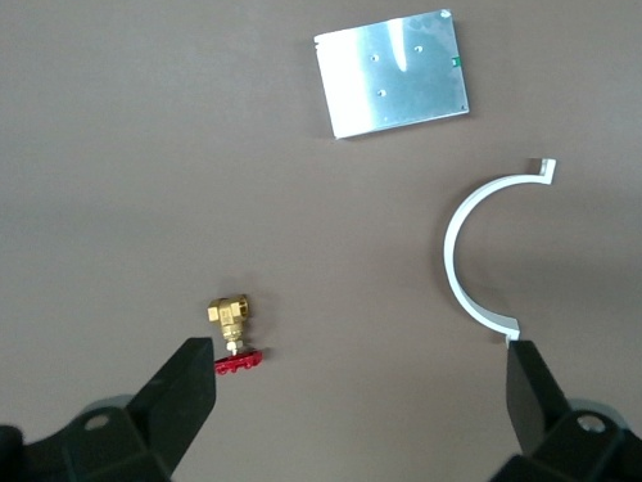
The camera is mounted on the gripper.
1. Where's the silver metal plate at 392,73 relative to you, gripper frame, all three ways?
a) right by 1.0 centimeters / down by 13.4 centimeters / forward by 31.8 centimeters b) right by 1.0 centimeters / up by 13.4 centimeters / forward by 31.8 centimeters
b) right by 1.0 centimeters / up by 13.4 centimeters / forward by 31.8 centimeters
2. State whether the white curved bracket at 497,321 appears left or right of the gripper.
a) left b) right
b) right
3. How far in front of the end effector tip, along its axis, is the white curved bracket at 497,321?
a) 13.6 centimeters b) 21.5 centimeters c) 34.0 centimeters d) 8.6 centimeters
c) 34.0 centimeters
4. Are the gripper fingertips closer than 100 centimeters to the brass valve at 226,311?
a) Yes b) No
a) Yes
